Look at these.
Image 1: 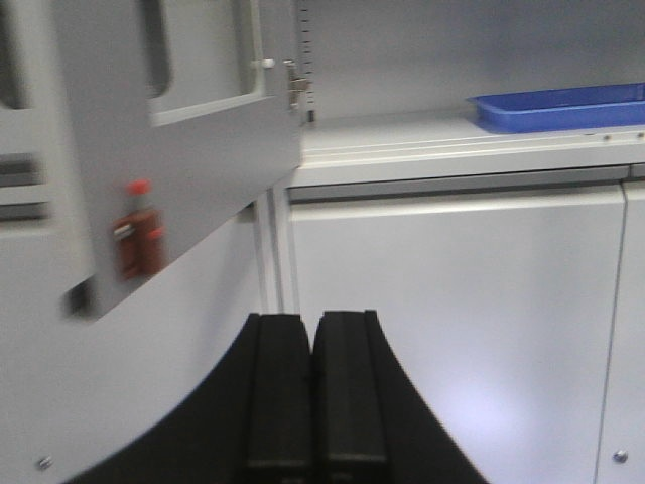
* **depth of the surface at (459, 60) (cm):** 103.4
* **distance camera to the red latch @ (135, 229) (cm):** 28.5
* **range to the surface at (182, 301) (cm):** 71.9
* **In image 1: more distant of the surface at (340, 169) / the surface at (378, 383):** surface at (340, 169)
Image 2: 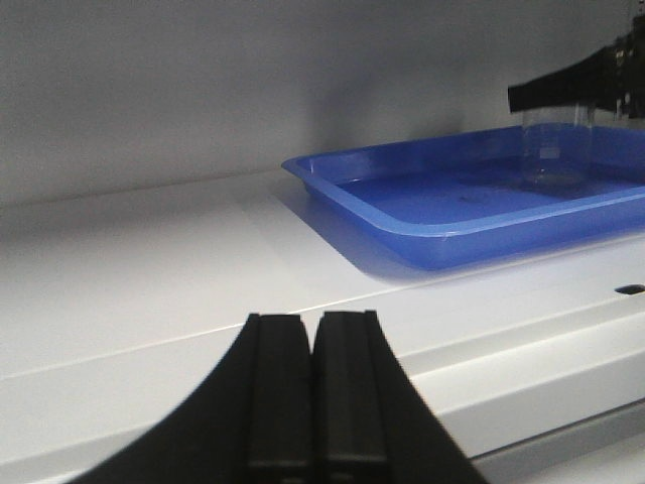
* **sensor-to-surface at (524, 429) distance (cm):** 19.2
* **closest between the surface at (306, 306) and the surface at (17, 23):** surface at (306, 306)
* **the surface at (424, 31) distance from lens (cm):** 61.1
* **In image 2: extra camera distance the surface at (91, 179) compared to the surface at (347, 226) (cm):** 17.4
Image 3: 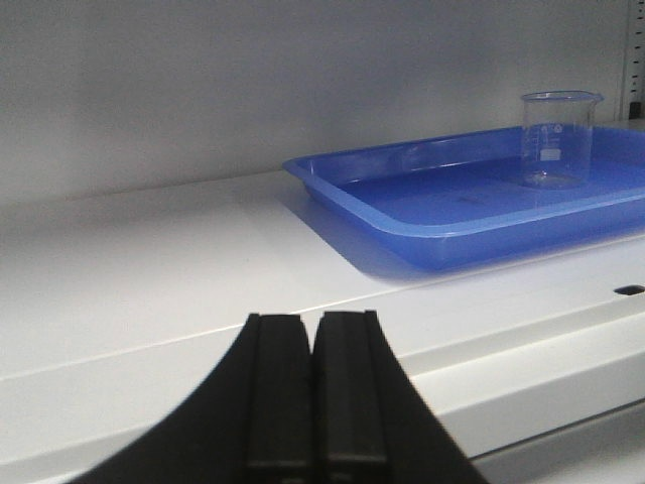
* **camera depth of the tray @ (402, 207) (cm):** 39.9
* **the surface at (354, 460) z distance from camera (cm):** 6.8
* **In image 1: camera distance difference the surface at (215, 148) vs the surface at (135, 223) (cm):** 12.0
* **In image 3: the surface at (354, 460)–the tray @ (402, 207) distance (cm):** 34.0
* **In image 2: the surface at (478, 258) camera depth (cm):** 27.6
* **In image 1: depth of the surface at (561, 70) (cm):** 102.2
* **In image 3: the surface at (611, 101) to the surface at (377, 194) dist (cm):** 49.3
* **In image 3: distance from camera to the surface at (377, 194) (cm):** 44.1
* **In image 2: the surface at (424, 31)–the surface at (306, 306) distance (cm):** 47.5
